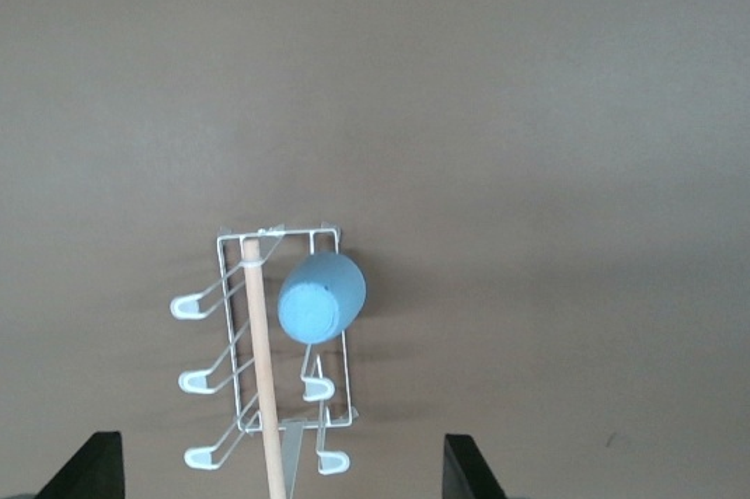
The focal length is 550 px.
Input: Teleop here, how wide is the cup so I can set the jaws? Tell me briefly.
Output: Looks like 6.7 centimeters.
